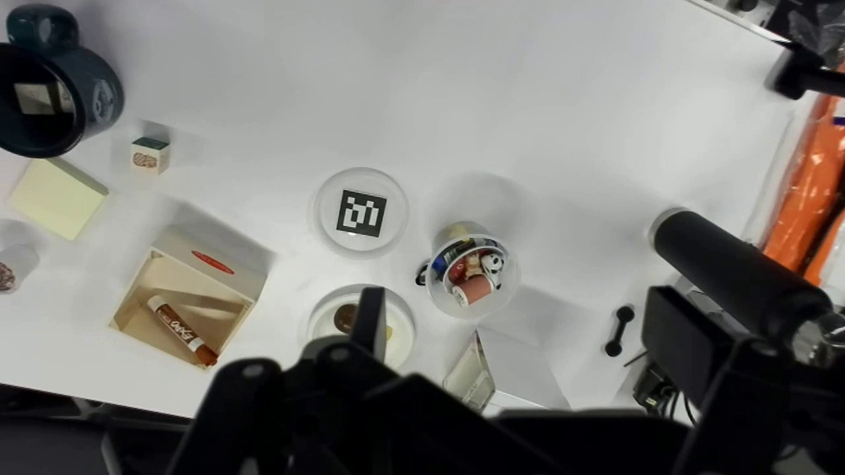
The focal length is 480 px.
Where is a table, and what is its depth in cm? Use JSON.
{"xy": [409, 86], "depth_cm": 55.5}
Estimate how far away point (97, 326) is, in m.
0.655
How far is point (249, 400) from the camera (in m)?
0.097
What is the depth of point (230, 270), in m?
0.596
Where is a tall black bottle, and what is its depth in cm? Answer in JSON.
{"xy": [733, 277], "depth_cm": 51.0}
